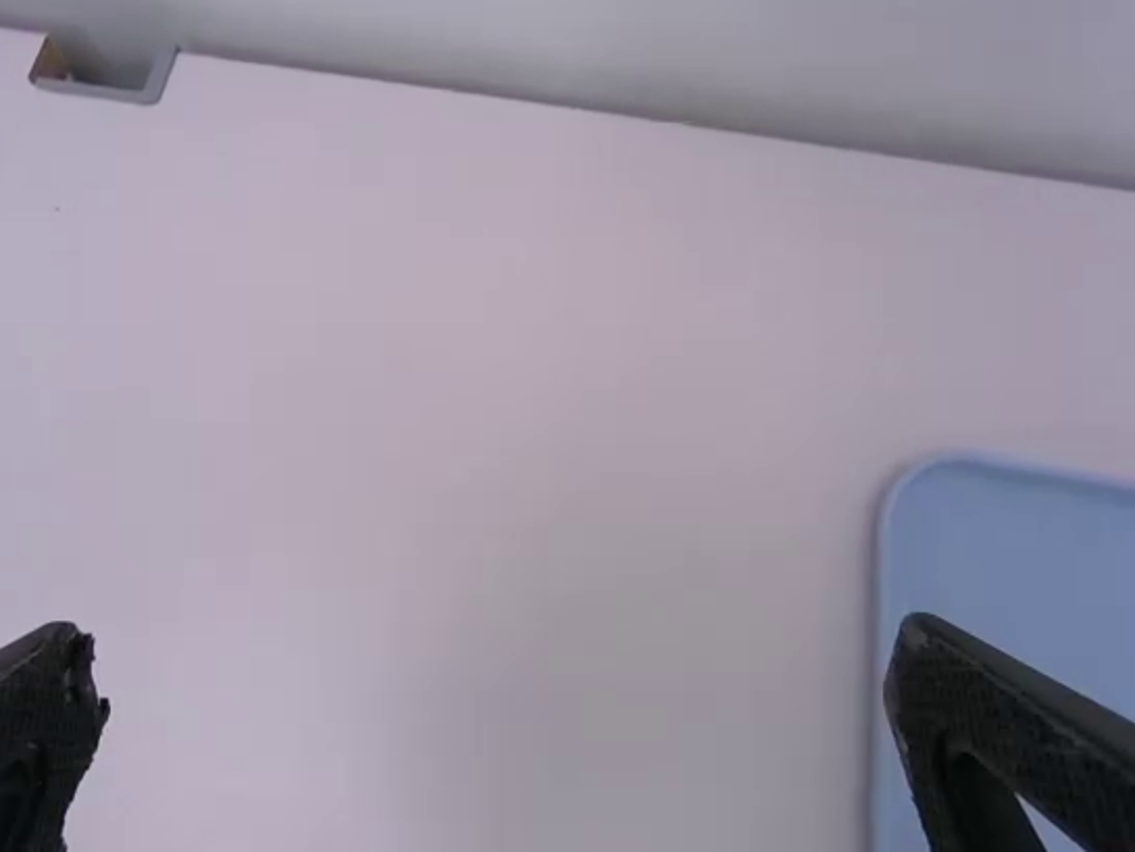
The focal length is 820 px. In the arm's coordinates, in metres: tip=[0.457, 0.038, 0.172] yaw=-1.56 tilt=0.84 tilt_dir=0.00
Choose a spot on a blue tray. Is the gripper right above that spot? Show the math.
Blue tray: at (1031, 555)
Where the gripper would land: (490, 685)
Gap right in the picture ≈ 0.200 m
Gap up in the picture ≈ 0.043 m
Picture right, in the arm's axes = (cos(yaw), sin(yaw)) = (cos(-1.56), sin(-1.56)) = (0.011, -1.000)
Picture up, in the arm's axes = (-sin(yaw), cos(yaw)) = (1.000, 0.011)
Move = gap right × picture right + gap up × picture up = 0.200 × (0.011, -1.000) + 0.043 × (1.000, 0.011) = (0.045, -0.200) m
New position = tip + move = (0.457, 0.038) + (0.045, -0.200) = (0.502, -0.162) m
Length of the move = √(0.045² + (-0.200)²) = 0.205 m
Lined up (within 0.02 m)? 0.205 ≥ 0.02, so no
